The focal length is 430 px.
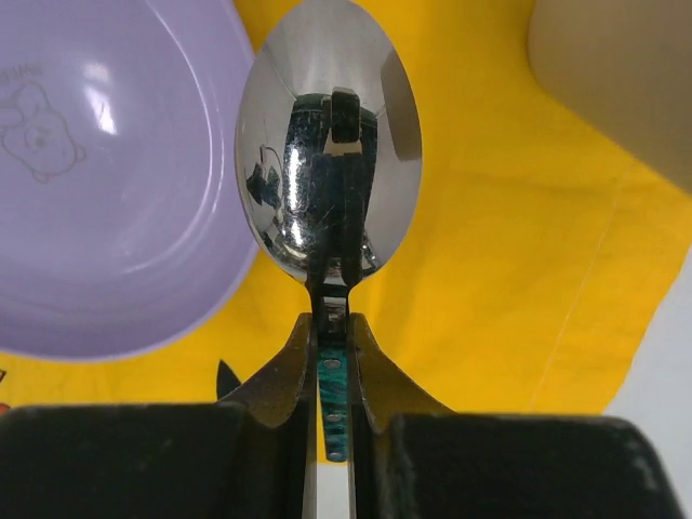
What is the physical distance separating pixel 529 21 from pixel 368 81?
0.291 ft

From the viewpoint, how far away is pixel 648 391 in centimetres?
23.7

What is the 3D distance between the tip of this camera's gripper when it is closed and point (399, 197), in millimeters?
54

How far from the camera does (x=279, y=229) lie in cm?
11.3

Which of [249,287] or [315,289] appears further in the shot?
[249,287]

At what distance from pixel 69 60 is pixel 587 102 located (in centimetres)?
17.7

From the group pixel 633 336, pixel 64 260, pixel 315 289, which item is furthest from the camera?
pixel 633 336

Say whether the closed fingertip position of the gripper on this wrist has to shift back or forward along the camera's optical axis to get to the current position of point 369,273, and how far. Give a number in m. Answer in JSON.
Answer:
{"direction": "back", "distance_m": 0.030}

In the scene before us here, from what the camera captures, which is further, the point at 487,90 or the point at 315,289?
the point at 487,90

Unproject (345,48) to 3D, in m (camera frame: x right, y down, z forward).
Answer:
(0.000, -0.051, 0.100)

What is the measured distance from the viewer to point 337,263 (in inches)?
4.54

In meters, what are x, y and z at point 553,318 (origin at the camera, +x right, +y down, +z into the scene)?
(0.104, 0.028, 0.212)

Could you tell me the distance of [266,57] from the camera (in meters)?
0.102

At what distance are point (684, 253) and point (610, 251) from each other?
0.035m

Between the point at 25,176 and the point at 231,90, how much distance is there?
9.9 centimetres

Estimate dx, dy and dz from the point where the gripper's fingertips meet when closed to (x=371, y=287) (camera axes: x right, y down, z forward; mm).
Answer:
(16, -9, 55)

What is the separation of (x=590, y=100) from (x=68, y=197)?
0.199 metres

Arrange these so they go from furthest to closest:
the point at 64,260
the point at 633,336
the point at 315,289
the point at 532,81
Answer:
the point at 633,336, the point at 64,260, the point at 532,81, the point at 315,289

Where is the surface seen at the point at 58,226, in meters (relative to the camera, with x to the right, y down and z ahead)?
(-0.129, -0.016, 0.188)

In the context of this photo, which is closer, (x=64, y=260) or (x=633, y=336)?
(x=64, y=260)

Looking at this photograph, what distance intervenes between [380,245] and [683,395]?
0.765 feet

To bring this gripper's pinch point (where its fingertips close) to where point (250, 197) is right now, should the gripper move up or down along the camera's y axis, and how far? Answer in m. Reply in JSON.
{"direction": "up", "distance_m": 0.038}

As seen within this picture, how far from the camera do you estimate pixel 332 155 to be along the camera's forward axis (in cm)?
10.5

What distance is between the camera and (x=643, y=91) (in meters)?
0.084

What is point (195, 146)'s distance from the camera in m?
0.170

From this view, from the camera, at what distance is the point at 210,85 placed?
0.159m

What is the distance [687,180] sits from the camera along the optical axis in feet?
0.277
